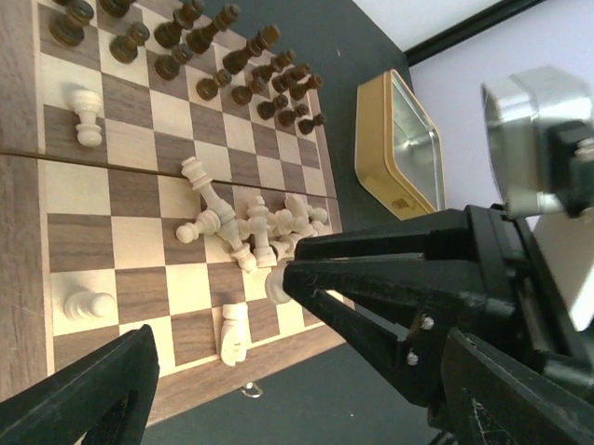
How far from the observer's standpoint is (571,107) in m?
0.098

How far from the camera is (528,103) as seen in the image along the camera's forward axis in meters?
0.103

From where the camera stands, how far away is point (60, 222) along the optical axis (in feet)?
0.595

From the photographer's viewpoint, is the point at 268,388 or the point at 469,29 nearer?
the point at 268,388

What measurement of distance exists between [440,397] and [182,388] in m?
0.146

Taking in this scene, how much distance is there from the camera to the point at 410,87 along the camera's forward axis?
79.5 centimetres

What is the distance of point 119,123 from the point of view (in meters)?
0.218

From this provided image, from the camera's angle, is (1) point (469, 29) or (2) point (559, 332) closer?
(2) point (559, 332)

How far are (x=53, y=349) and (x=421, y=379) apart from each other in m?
0.164

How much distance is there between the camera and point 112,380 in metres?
0.074

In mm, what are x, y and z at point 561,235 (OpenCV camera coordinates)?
(95, 5, 129)

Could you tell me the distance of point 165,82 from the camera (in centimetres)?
25.1

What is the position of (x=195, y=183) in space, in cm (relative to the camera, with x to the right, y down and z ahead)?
(-6.7, -2.5, 24.0)

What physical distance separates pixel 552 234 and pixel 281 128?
251 mm

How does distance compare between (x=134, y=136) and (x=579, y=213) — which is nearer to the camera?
(x=579, y=213)

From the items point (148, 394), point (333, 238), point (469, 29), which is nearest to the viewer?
point (148, 394)

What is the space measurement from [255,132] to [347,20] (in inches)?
15.53

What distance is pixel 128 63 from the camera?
0.756 feet

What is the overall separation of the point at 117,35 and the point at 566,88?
23.4cm

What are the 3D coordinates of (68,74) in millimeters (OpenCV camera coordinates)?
(-126, -82, 201)

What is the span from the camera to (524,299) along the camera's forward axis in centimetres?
12.3

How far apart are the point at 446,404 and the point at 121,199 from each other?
0.625 feet

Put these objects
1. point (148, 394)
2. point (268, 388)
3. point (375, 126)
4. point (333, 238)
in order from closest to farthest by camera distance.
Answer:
point (148, 394) < point (333, 238) < point (268, 388) < point (375, 126)
